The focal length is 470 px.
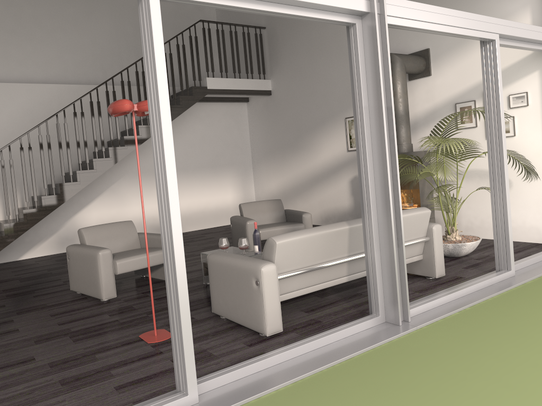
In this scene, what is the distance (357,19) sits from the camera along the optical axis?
3.29m

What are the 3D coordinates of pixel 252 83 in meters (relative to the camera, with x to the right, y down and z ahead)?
(-0.38, -2.07, 9.53)

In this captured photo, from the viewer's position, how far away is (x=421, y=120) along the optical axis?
6.87 meters

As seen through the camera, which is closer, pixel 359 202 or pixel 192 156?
pixel 359 202

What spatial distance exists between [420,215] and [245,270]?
1.81m

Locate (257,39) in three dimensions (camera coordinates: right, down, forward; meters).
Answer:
(-0.28, -2.99, 9.64)

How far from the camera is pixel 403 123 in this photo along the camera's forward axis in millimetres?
6400

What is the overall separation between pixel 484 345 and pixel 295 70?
7.03 meters

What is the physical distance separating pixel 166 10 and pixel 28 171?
4880 mm

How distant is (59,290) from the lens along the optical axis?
5427 millimetres

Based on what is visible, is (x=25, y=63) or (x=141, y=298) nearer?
(x=141, y=298)

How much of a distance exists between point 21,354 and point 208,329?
137cm

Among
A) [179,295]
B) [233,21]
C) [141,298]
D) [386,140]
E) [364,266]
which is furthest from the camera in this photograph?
[233,21]

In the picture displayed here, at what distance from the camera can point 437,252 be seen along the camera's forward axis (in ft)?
14.4

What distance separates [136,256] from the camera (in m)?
4.88

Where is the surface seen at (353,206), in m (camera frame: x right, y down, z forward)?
(1.44, 0.39, 8.17)

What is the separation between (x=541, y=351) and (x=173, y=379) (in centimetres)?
218

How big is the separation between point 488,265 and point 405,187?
1745 mm

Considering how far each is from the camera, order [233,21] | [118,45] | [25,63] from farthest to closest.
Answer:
1. [233,21]
2. [118,45]
3. [25,63]

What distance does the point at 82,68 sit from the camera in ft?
31.4

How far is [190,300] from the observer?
4.51 metres

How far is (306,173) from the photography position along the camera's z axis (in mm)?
9127

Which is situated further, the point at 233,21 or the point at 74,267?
the point at 233,21
